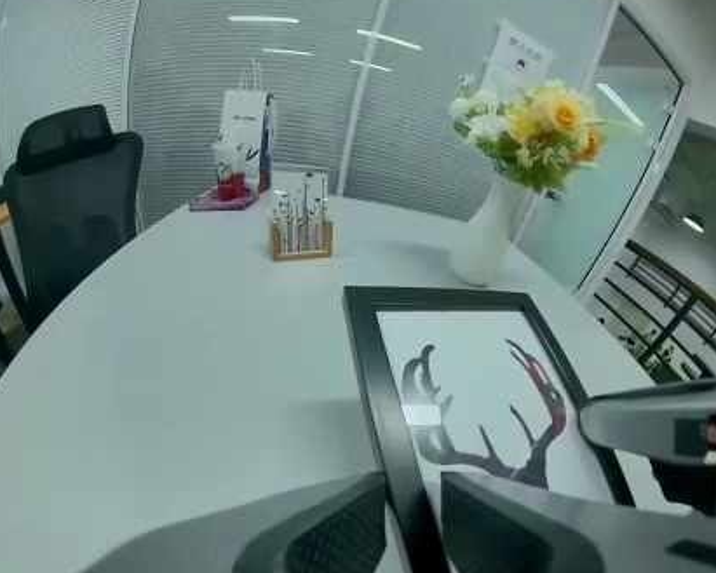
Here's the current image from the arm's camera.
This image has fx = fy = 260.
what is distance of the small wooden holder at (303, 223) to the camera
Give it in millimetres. 440mm.
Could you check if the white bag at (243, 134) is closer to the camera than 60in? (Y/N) Y.
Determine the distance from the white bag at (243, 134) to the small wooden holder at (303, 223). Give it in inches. 17.5in.
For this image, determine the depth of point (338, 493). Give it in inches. 3.0in.
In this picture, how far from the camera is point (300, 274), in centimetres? 40.6cm.
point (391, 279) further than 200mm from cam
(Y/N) Y.
